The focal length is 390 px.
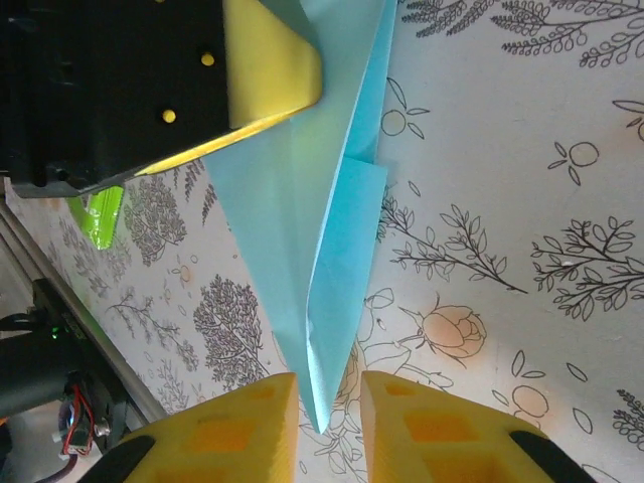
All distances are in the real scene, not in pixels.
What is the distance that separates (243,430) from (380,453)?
2.5 cm

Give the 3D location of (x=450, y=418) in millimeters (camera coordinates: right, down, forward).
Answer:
(23, 32, 71)

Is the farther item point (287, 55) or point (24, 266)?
point (24, 266)

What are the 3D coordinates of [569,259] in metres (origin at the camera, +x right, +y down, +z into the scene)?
(0.059, 0.004, 0.094)

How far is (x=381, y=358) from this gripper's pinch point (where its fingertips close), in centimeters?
4.5

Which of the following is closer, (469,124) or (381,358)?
(469,124)

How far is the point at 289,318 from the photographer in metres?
0.143

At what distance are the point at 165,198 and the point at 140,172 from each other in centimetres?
12.0

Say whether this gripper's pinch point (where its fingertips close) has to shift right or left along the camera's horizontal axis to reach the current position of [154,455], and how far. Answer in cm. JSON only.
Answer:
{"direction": "left", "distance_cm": 2.7}

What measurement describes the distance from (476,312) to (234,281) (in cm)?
11.2

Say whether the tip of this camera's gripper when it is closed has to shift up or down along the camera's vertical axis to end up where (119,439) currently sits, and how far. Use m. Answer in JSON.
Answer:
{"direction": "down", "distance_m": 0.119}

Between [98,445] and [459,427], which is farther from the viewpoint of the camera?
[98,445]

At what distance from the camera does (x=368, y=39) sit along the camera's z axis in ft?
0.377

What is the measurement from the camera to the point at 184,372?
0.746ft

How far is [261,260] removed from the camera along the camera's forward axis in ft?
0.500

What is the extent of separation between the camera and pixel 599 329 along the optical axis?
0.301 ft

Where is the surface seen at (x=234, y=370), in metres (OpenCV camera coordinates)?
(-0.044, 0.064, 0.193)

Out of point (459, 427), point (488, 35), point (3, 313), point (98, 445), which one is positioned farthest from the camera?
point (3, 313)

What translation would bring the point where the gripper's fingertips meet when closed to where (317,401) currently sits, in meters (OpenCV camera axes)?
(-0.004, 0.022, 0.046)

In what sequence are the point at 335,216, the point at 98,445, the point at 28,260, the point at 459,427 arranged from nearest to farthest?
the point at 459,427 → the point at 335,216 → the point at 98,445 → the point at 28,260

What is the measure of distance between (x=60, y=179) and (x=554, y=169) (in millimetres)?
122

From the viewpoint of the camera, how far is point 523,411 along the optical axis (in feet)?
0.345

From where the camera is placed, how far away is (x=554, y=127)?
3.67 inches

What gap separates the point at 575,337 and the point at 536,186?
3.8 cm

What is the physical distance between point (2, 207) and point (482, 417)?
0.617 m

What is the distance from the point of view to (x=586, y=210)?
9.1 cm

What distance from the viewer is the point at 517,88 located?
9.7 centimetres
